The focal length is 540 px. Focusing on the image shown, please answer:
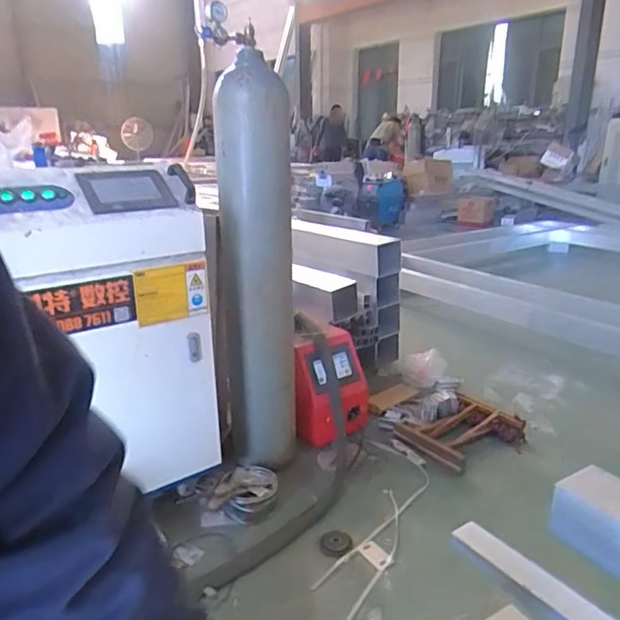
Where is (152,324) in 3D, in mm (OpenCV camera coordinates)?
(-386, 35, 1336)

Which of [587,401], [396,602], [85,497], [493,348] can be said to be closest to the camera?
[85,497]

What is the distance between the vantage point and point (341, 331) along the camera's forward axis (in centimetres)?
192.4

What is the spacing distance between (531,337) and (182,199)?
5.526 feet

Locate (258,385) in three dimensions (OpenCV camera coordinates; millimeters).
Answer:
(-161, 236, 1710)

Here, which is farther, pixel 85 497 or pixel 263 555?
pixel 263 555

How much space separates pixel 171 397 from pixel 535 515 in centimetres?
107.5

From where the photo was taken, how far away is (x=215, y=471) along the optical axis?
5.245 ft

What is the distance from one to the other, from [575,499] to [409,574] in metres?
0.620

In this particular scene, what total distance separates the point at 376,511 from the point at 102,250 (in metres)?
0.997

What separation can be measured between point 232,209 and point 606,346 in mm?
1572

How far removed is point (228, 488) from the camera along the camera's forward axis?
4.831ft

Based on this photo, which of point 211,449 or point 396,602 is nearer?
point 396,602

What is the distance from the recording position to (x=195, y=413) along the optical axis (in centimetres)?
140.8

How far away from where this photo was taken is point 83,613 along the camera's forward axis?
355 mm

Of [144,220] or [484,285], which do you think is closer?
[144,220]

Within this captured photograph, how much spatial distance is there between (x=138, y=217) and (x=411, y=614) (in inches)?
43.22

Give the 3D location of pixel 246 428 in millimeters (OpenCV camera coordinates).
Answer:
(-206, 384, 1768)

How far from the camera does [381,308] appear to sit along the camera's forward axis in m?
2.214

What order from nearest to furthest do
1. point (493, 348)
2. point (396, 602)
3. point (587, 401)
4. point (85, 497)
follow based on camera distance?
point (85, 497)
point (396, 602)
point (587, 401)
point (493, 348)

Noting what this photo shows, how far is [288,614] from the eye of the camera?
1.242m

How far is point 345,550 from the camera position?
1396 mm

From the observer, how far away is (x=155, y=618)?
0.376 metres
